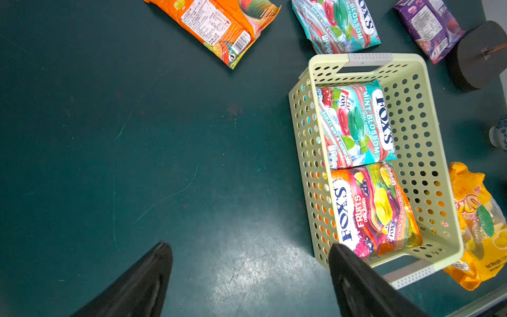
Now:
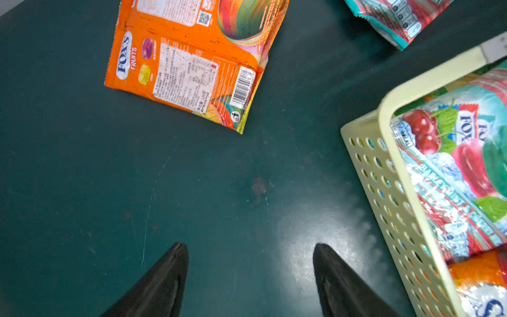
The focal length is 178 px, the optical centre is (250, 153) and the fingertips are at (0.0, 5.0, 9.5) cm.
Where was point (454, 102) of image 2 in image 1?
[340, 88]
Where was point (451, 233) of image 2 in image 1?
[330, 151]
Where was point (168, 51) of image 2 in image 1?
out of view
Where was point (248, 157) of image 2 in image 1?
[230, 88]
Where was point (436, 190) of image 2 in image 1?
[327, 125]
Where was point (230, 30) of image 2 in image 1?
[244, 8]
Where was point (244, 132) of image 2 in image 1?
[234, 69]
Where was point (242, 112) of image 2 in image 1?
[237, 56]
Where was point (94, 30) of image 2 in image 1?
out of view
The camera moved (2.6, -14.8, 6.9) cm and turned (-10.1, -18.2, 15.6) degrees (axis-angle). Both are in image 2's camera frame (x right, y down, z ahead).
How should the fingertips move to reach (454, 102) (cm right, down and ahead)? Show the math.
Same point in image 1: (340, 88)
Lens distortion: small
Without the rotation = (340, 88) rotated by (10.1, 18.2, -15.6) degrees = (408, -14)
Shift in y = -14 - 102 = -116 px
Pixels from centre = -14 - 153 = -167 px
Depth = (focal length × move down - pixels from centre × move ahead) / shift = (178 × (-14.8) - (-167) × 6.9) / (-116) = (-2634.4 - (-1152.3)) / (-116) = -1482.1 / (-116) = 12.8 cm
Right of the camera ≈ 14.7 cm
Down from the camera ≈ -3.4 cm
From the fingertips = (right, down, depth) - fingertips = (14.7, -3.4, 12.8) - (0.0, 5.0, 9.5) = (14.7, -8.4, 3.3) cm
Between the fingers? no
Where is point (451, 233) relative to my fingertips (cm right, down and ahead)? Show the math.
Same point in image 1: (330, 151)
Lens distortion: small
Without the rotation = (330, 151) rotated by (10.1, 18.2, -15.6) degrees = (407, 78)
Shift in y = 78 - 233 = -155 px
Pixels from centre = 78 - 153 = -75 px
Depth = (focal length × move down - pixels from centre × move ahead) / shift = (178 × (-14.8) - (-75) × 6.9) / (-155) = (-2634.4 - (-517.5)) / (-155) = -2116.9 / (-155) = 13.7 cm
Right of the camera ≈ 15.5 cm
Down from the camera ≈ 5.8 cm
From the fingertips = (right, down, depth) - fingertips = (15.5, 5.8, 13.7) - (0.0, 5.0, 9.5) = (15.5, 0.8, 4.2) cm
Between the fingers? no
